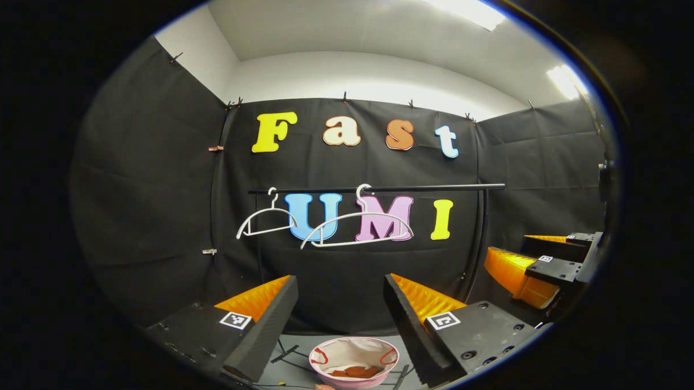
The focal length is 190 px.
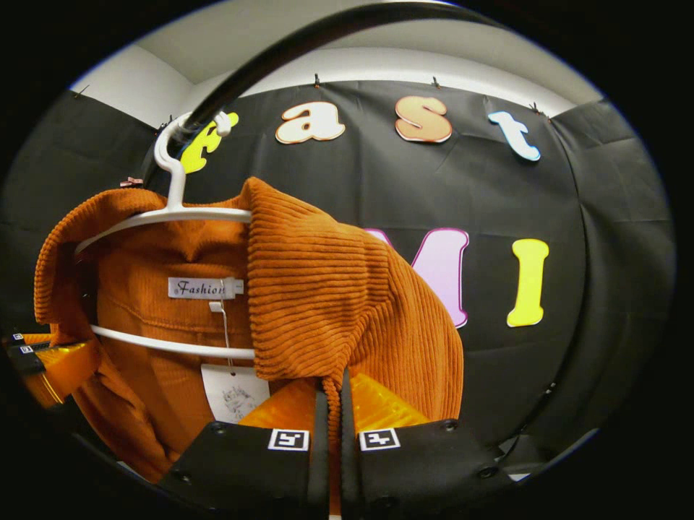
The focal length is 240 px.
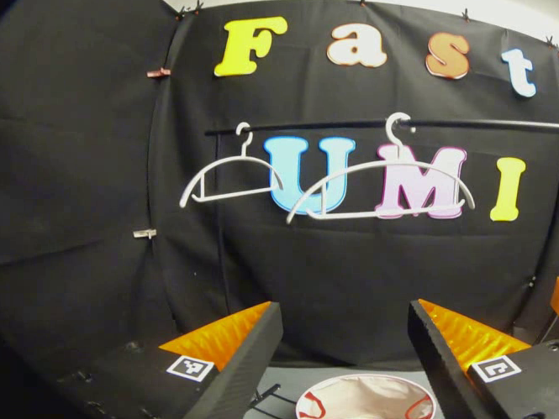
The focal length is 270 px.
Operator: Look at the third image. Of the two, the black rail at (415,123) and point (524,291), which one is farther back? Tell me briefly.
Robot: Point (524,291) is more distant.
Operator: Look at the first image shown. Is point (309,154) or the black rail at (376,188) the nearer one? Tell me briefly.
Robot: The closer one is the black rail at (376,188).
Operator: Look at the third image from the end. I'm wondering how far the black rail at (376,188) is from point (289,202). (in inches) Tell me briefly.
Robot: roughly 25.8 inches
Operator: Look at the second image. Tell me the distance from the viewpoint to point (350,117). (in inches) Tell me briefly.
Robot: Point (350,117) sits about 25.7 inches away.
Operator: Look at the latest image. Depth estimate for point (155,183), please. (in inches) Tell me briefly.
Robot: I'd estimate 41.1 inches.
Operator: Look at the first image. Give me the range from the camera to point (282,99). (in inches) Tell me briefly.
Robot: Roughly 43.5 inches.
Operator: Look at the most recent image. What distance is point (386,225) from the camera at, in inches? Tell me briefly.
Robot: 36.3 inches from the camera.
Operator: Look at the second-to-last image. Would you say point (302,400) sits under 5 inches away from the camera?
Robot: yes
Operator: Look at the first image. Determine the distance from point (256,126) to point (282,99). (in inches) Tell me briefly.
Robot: 12.0 inches
